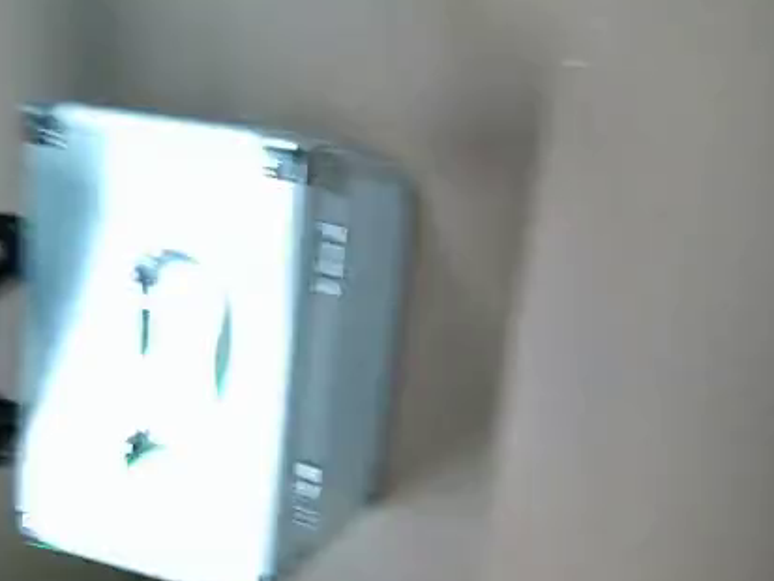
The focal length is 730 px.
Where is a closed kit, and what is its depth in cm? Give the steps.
Pixel: (195, 345)
Edge pixels: (163, 580), (228, 126)
Apparent size = √((228 − 163)² + (580 − 126)²) = 459 px
Physical size ≈ 24.4 cm
Depth = focal length × physical size ÷ apparent size = 730 × 24.4 ÷ 459 = 38.8 cm
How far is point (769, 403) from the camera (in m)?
0.463
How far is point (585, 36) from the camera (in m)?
0.448
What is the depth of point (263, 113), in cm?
49.9
